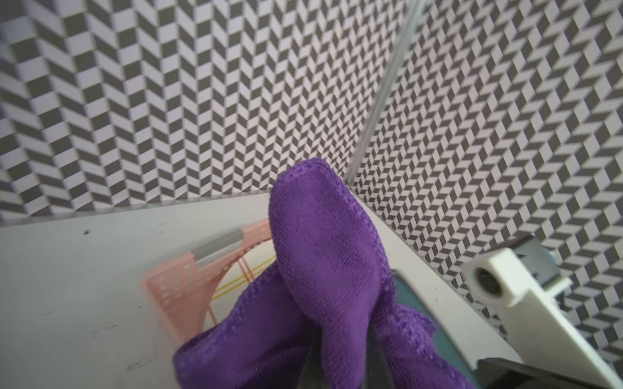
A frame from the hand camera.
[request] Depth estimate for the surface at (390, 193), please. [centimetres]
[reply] 75.5 cm
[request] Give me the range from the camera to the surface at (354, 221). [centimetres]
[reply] 9.3 cm
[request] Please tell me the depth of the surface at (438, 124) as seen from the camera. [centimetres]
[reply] 60.6 cm
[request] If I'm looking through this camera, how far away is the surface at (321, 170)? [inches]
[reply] 3.7 in
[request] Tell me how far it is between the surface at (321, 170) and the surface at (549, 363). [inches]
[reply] 6.6 in
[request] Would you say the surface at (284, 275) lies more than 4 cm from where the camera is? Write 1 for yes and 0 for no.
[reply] 1
